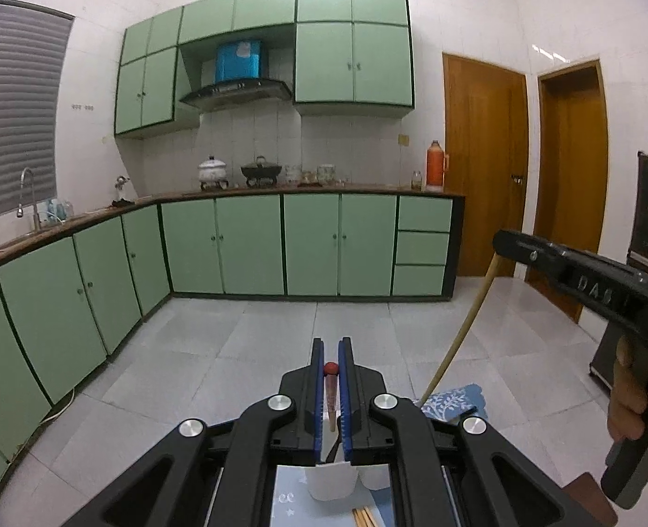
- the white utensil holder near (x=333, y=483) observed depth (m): 0.3
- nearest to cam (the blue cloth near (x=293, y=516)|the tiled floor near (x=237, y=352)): blue cloth
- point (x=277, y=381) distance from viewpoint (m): 1.2
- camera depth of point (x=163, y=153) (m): 2.2
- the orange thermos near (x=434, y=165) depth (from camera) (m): 1.8
